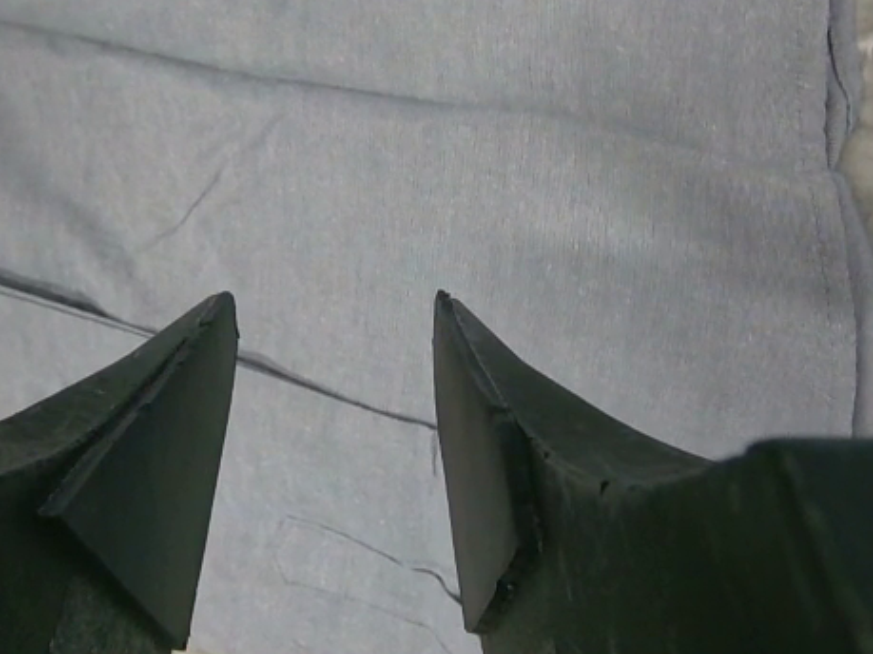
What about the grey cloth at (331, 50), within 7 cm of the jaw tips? no
